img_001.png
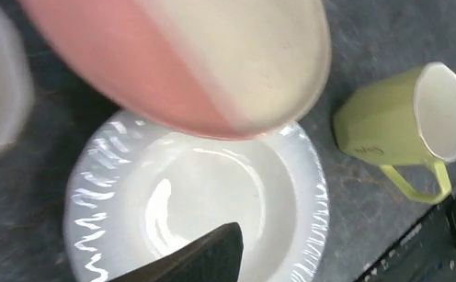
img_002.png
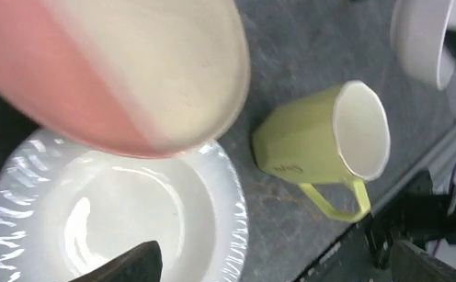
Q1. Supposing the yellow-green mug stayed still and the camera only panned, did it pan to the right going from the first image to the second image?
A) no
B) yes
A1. B

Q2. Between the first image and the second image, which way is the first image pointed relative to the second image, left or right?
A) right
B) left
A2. B

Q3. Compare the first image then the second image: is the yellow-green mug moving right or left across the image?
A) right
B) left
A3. B

